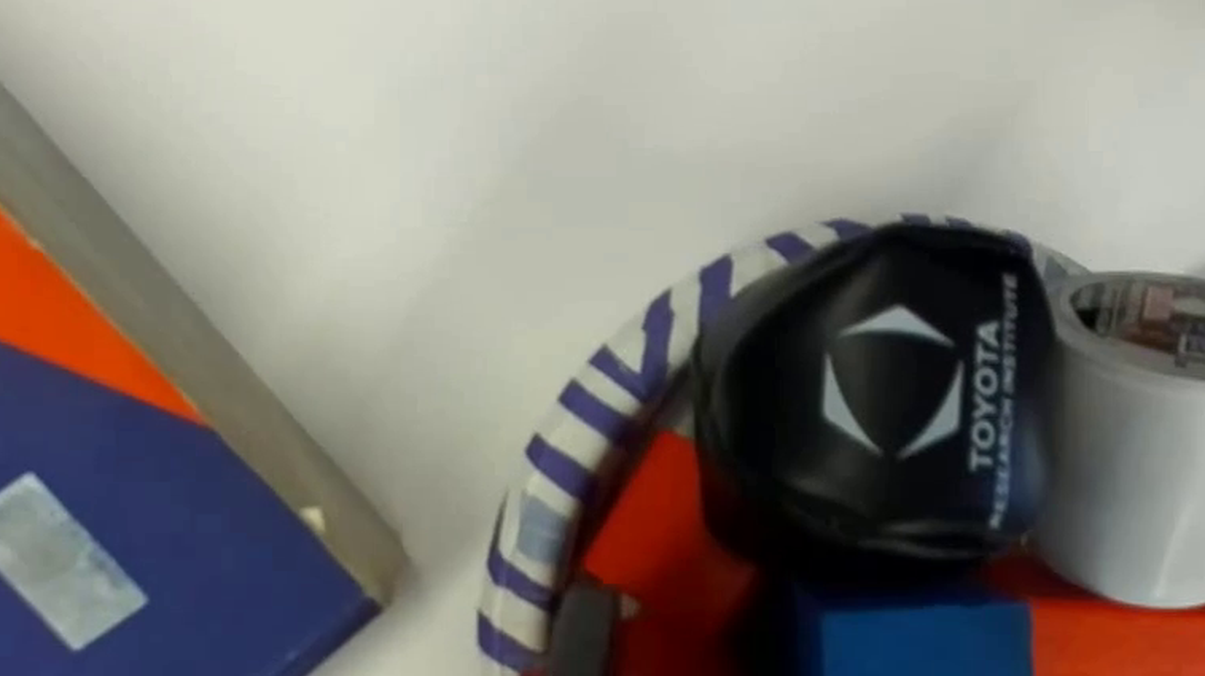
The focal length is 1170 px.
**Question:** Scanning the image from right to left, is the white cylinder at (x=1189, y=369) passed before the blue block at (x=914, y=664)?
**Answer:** yes

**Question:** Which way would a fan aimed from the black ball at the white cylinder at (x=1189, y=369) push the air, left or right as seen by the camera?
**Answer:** right

